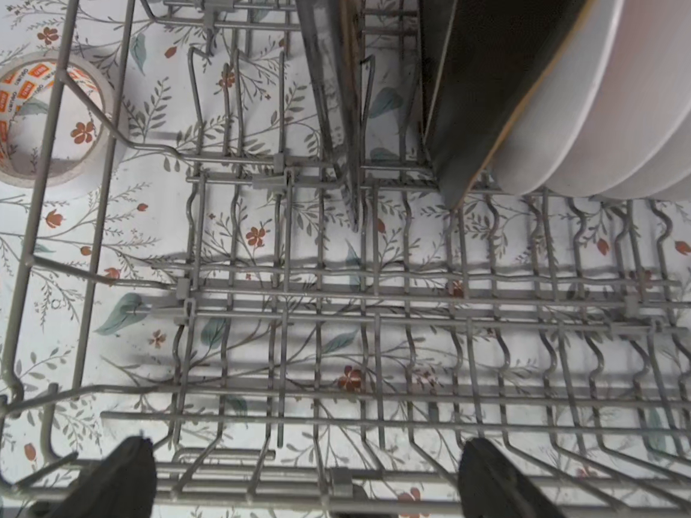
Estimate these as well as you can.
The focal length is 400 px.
The camera is separated from the spot at pixel <144, 155> by 26.8 centimeters.
The black plates at pixel <503, 5> lie at roughly 11.3 centimeters from the camera.
In terms of distance to the camera, between the spot at pixel <39, 163> and the spot at pixel <269, 310> the larger belongs to the spot at pixel <269, 310>.
By my estimate, the spot at pixel <106, 313> is 25.0 centimeters from the camera.
The direct distance between the black plates at pixel <503, 5> and the spot at pixel <106, 313> works out to 26.2 centimeters.
Going straight from the spot at pixel <144, 155> to the spot at pixel <99, 416> covers 16.2 centimeters.
